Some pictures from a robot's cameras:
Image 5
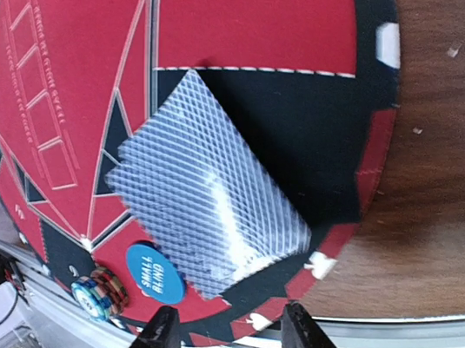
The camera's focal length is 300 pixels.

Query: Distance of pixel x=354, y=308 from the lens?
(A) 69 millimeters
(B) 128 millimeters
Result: B
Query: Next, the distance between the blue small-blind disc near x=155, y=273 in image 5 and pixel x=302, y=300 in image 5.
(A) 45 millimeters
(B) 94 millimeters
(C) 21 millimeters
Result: B
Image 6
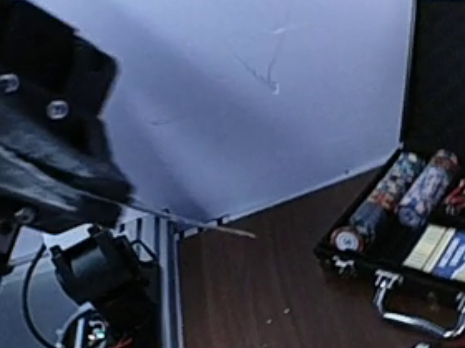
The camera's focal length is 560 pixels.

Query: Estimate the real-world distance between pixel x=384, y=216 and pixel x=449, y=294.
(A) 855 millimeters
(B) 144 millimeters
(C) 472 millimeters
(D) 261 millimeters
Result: B
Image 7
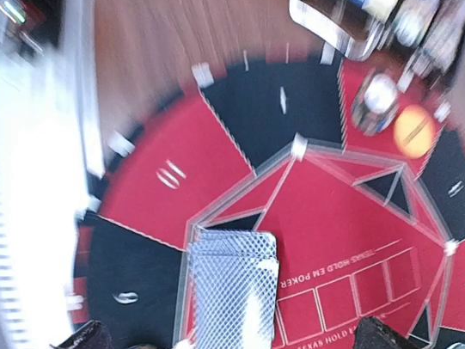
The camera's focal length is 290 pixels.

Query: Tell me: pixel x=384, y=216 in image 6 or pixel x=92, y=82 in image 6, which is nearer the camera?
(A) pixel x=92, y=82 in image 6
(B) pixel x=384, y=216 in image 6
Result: A
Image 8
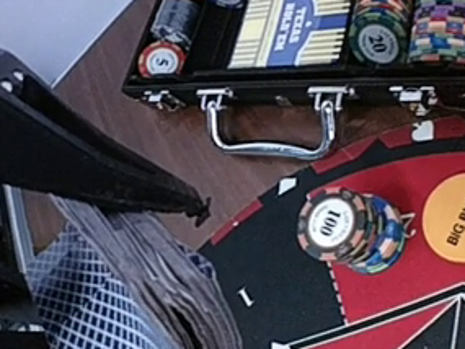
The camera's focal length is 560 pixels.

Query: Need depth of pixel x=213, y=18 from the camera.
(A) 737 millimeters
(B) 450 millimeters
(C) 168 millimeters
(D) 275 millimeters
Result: B
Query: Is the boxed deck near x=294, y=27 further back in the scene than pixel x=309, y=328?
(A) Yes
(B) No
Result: A
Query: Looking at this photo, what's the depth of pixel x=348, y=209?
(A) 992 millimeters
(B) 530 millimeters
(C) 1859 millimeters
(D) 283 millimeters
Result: D
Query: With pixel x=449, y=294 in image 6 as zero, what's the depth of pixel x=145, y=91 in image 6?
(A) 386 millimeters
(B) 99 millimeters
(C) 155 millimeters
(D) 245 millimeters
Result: D
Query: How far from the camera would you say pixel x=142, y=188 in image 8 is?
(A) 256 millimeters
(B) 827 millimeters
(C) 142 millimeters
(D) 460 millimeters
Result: C
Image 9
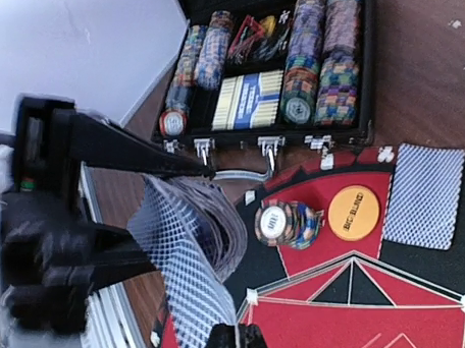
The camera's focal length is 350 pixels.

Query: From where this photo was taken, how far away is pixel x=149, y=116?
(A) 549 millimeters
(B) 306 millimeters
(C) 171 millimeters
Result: A
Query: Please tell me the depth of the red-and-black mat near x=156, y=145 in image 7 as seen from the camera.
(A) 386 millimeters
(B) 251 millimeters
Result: B
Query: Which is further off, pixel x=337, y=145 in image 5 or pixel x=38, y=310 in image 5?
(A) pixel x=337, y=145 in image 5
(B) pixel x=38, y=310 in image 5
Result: B
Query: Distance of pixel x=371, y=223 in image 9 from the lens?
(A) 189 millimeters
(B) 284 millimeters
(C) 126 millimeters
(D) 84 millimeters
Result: B
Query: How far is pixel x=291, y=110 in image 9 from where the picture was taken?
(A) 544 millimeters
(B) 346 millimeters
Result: B
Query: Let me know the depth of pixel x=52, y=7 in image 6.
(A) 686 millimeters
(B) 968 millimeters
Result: A
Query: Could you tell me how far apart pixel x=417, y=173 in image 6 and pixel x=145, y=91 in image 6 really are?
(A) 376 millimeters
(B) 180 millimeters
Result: A
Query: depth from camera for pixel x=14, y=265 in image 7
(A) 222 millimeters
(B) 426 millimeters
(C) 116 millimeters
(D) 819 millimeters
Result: A
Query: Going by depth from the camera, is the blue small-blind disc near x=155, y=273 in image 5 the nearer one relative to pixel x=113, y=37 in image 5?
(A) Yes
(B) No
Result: B
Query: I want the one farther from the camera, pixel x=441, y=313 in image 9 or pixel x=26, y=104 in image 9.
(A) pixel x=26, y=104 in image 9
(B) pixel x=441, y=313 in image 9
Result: B
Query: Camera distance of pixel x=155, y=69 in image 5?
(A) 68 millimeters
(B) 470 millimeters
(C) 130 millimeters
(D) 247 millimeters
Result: C
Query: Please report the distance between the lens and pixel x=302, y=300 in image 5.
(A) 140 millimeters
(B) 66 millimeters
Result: A
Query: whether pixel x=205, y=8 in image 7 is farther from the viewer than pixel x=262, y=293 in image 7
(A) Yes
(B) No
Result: A
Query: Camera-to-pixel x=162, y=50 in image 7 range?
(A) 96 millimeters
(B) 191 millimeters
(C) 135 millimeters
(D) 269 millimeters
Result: D
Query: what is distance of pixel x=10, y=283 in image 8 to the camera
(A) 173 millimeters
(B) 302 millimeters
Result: A
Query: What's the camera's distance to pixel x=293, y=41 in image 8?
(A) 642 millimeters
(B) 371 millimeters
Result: B
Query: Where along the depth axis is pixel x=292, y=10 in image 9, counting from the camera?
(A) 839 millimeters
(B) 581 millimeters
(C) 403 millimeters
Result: C
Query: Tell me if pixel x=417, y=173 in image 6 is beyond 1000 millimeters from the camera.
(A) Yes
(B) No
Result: B
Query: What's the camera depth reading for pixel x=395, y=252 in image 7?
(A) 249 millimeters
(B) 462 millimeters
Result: A
